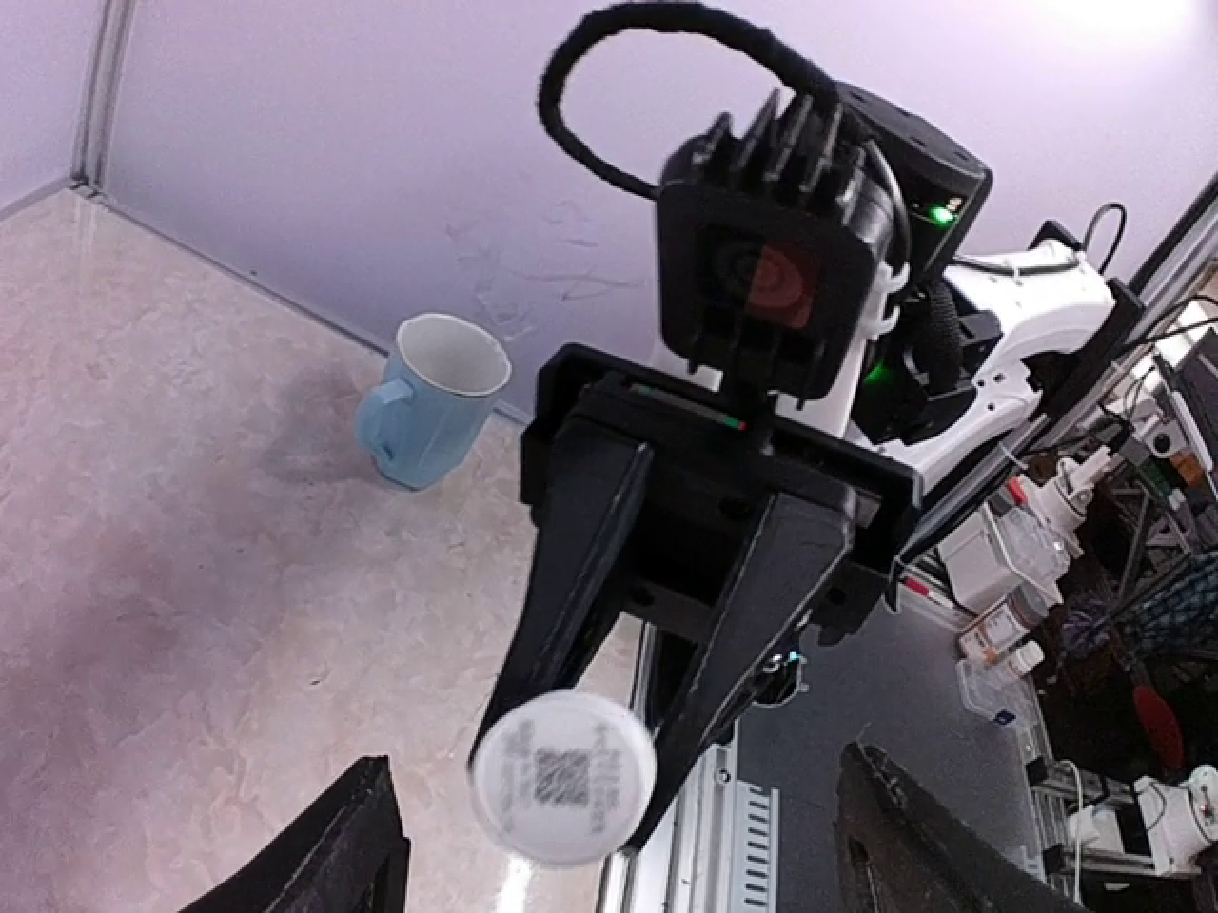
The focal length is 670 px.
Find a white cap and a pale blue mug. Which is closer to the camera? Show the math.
White cap: pixel (564, 769), depth ≈ 8.8 cm
Pale blue mug: pixel (421, 419), depth ≈ 42.8 cm
Compare the depths: 8.8 < 42.8
Closer: white cap
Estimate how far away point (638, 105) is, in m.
0.494
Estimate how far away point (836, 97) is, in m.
0.101
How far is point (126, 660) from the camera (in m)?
0.293
